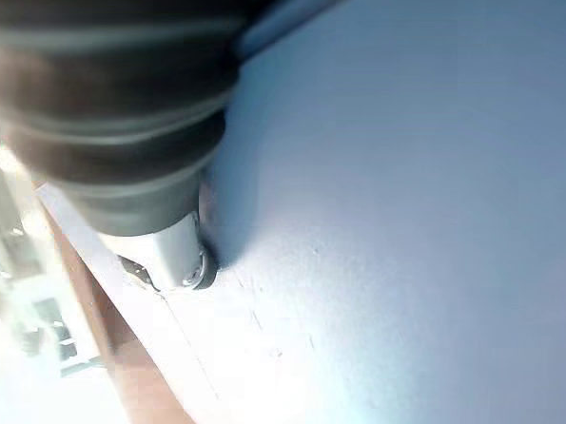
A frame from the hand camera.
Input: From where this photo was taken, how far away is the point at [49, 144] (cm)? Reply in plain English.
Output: Estimated at 6.3 cm.
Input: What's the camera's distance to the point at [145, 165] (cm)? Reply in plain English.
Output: It's 6.9 cm away.
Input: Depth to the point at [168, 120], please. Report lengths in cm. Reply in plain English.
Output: About 6.4 cm.
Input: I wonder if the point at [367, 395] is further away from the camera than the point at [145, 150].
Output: Yes.
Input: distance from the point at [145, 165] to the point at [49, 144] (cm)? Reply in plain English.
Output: About 2.0 cm apart.
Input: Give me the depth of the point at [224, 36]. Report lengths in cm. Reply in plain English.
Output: Roughly 6.4 cm.
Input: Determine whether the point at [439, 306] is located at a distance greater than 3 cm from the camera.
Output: Yes.
